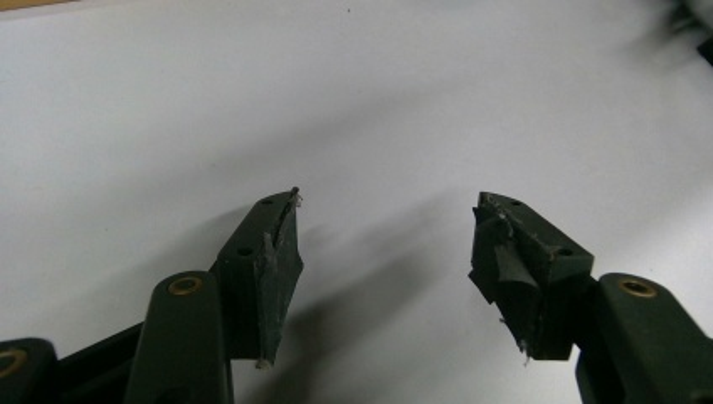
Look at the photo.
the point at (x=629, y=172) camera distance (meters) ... 0.17
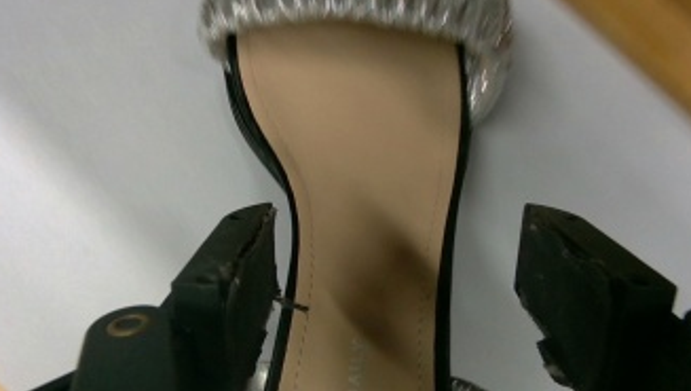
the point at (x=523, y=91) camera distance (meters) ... 0.17
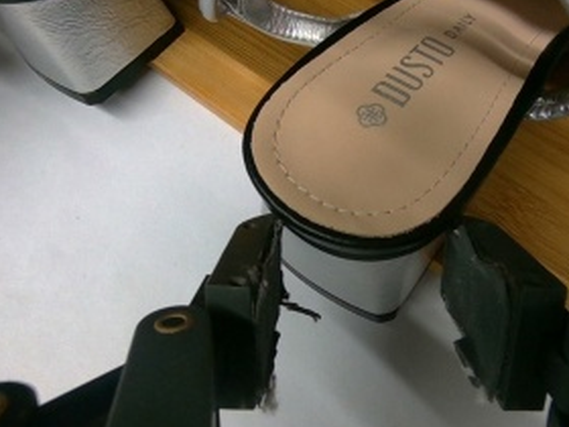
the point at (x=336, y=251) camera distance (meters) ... 0.08
